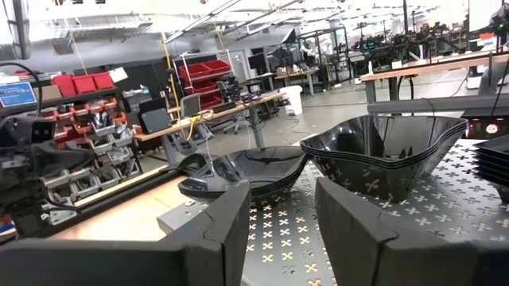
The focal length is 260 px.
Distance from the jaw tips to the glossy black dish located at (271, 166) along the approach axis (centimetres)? 8.6 cm
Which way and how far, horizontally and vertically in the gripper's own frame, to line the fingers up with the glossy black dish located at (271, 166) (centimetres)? 0.1 cm right / 3.0 cm down
